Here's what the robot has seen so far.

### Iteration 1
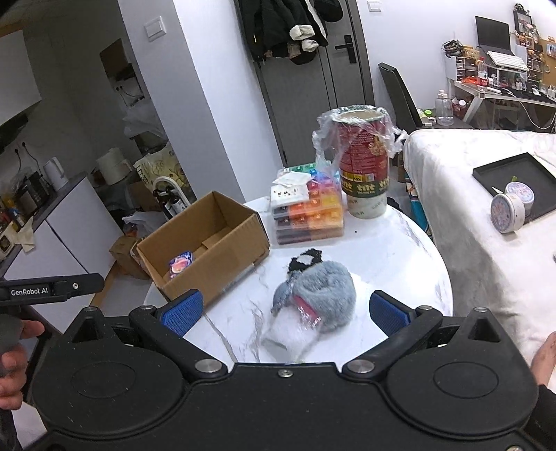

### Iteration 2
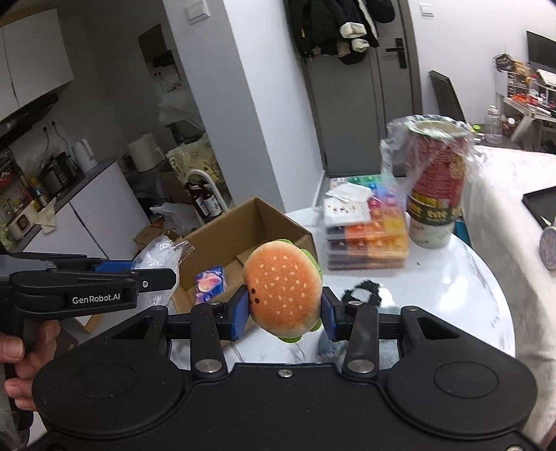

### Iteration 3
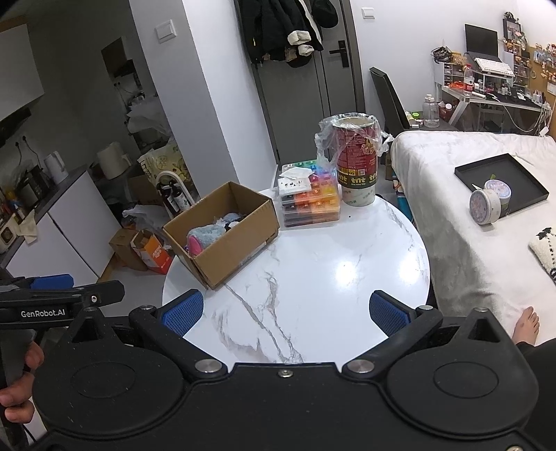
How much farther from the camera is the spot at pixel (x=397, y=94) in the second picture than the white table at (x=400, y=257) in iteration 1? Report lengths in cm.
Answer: 106.8
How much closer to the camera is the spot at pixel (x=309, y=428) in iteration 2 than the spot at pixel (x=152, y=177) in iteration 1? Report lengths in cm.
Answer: 115.3
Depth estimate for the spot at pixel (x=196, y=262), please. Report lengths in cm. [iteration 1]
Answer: 37.6
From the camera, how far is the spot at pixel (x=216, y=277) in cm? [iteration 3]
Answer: 48.6
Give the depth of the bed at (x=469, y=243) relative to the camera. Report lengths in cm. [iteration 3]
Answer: 74.3
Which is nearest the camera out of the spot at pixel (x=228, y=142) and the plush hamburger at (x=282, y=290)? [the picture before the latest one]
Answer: plush hamburger at (x=282, y=290)
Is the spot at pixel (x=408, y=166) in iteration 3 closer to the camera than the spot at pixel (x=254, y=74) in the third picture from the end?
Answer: yep
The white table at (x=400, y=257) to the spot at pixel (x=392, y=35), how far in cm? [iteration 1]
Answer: 172.0
